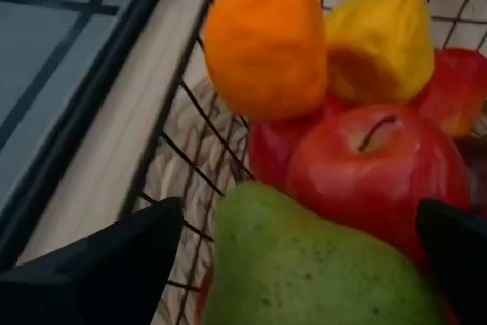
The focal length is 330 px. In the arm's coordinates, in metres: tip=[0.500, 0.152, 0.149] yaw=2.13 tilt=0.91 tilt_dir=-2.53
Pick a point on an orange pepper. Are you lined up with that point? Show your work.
Orange pepper: at (266, 45)
Spot straight below the gripper: (306, 215)
Error right in the image ≈ -0.015 m
Error up in the image ≈ 0.076 m
Image right, in the arm's axes = (cos(yaw), sin(yaw)) = (cos(2.13), sin(2.13)) = (-0.531, 0.848)
Image up, in the arm's axes = (-sin(yaw), cos(yaw)) = (-0.848, -0.531)
Move = error right × image right + error up × image up = -0.015 × (-0.531, 0.848) + 0.076 × (-0.848, -0.531) = (-0.056, -0.053) m
New position = tip + move = (0.500, 0.152) + (-0.056, -0.053) = (0.444, 0.099) m
Length of the move = √((-0.056)² + (-0.053)²) = 0.077 m
Lined up (within 0.02 m)? 0.077 ≥ 0.02, so no
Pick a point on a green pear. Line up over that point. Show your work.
Green pear: at (316, 272)
Spot straight below the gripper: (306, 215)
Error right in the image ≈ 0.001 m
Error up in the image ≈ -0.022 m
Image right, in the arm's axes = (cos(yaw), sin(yaw)) = (cos(2.13), sin(2.13)) = (-0.531, 0.848)
Image up, in the arm's axes = (-sin(yaw), cos(yaw)) = (-0.848, -0.531)
Move = error right × image right + error up × image up = 0.001 × (-0.531, 0.848) + (-0.022) × (-0.848, -0.531) = (0.018, 0.013) m
New position = tip + move = (0.500, 0.152) + (0.018, 0.013) = (0.518, 0.165) m
Length of the move = √(0.018² + 0.013²) = 0.022 m
Lined up to begin with (within 0.02 m)? 0.022 ≥ 0.02, so no
